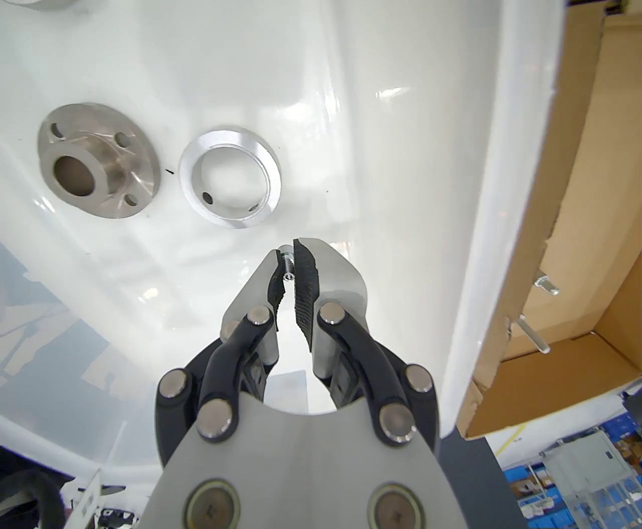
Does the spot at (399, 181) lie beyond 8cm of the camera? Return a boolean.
True
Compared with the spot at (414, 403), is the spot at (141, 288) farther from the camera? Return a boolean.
True
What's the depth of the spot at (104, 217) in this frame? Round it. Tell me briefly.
The depth of the spot at (104, 217) is 13cm.
